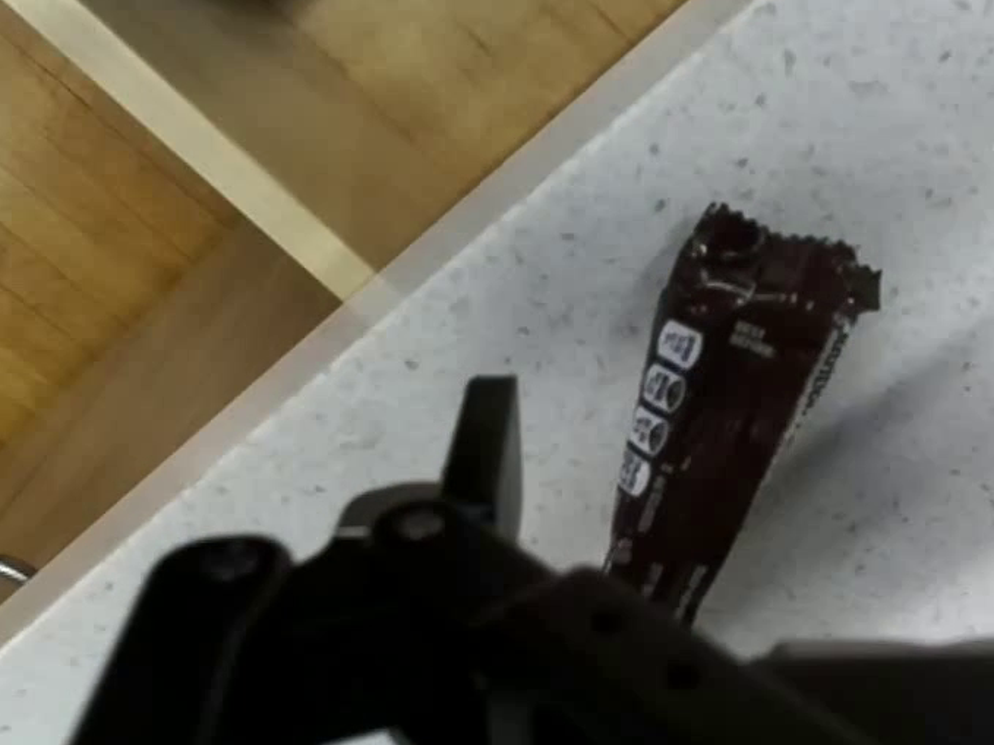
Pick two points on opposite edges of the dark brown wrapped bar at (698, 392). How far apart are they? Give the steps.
Actual size ≈ 2.9 cm
Endpoints: (644, 360), (785, 444)
Size in pixels = √((785 − 644)² + (444 − 360)²) = 164 px
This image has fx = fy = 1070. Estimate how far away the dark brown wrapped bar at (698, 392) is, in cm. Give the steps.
Depth = focal length × actual size / size in pixels = 1070 × 2.9 / 164 = 18.9 cm
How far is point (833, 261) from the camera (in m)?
0.183
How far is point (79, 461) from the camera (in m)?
0.626
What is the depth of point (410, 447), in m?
0.218
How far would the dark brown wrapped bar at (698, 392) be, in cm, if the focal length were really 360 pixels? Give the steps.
Depth = focal length × actual size / size in pixels = 360 × 2.9 / 164 = 6.4 cm
